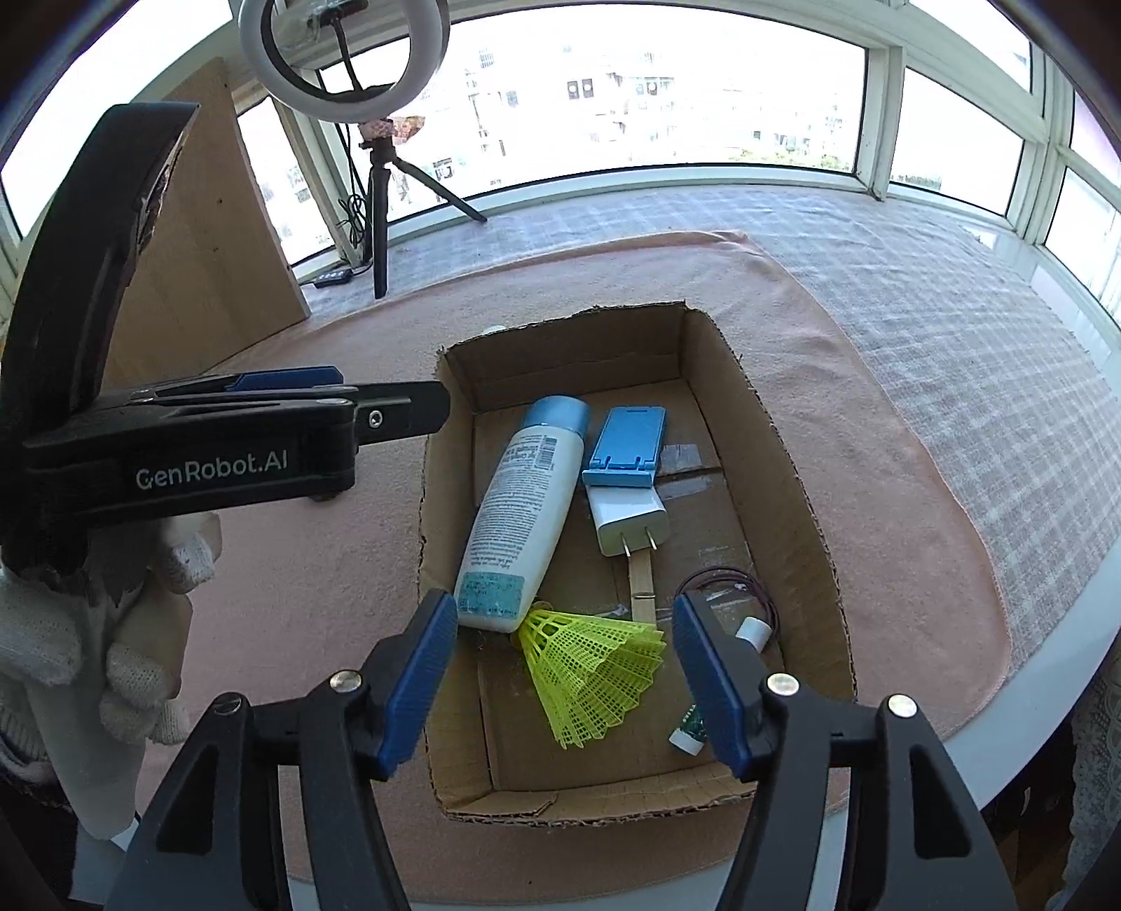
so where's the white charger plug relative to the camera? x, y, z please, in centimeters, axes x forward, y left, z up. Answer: (20.4, -3.1, -1.5)
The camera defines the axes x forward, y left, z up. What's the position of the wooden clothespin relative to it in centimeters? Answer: (20.6, -3.9, -4.6)
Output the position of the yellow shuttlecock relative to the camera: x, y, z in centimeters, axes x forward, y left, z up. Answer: (15.9, -1.3, -7.3)
